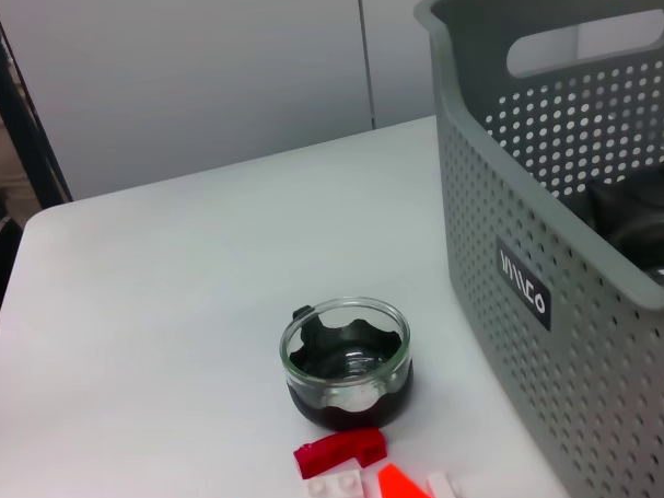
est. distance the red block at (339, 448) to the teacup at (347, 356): 7 cm
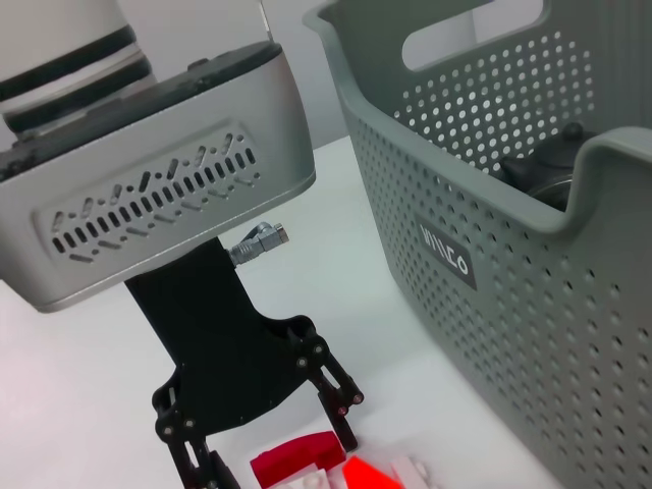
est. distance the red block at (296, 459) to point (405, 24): 28 cm
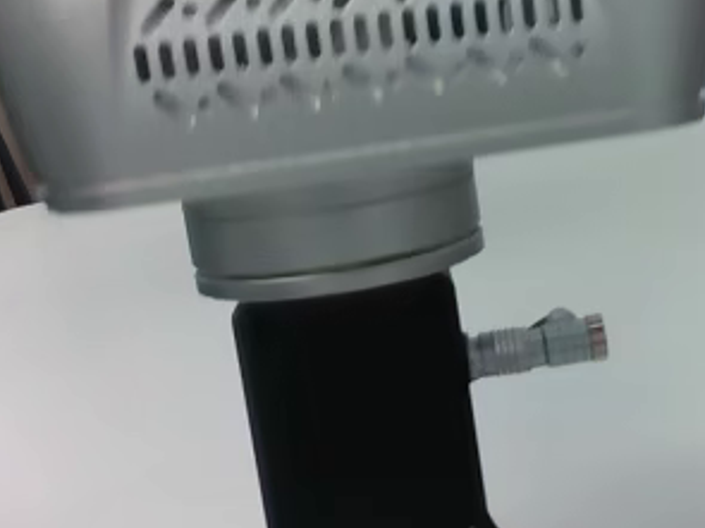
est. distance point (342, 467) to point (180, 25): 9 cm
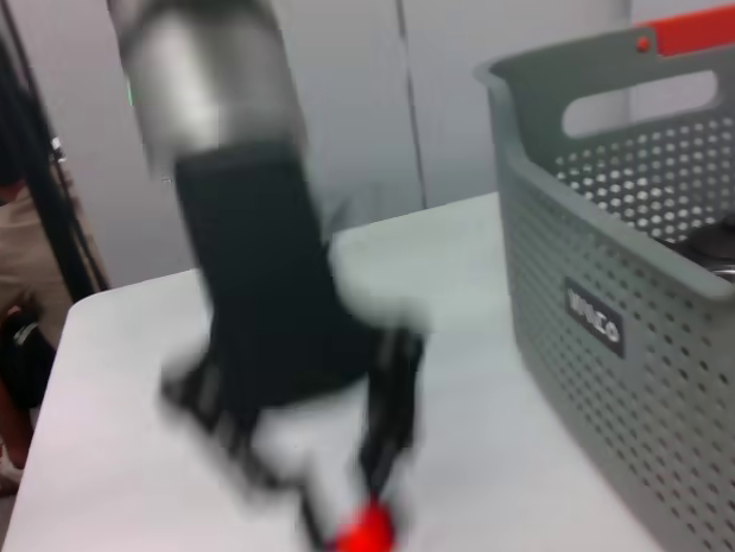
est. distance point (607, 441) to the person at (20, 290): 129 cm
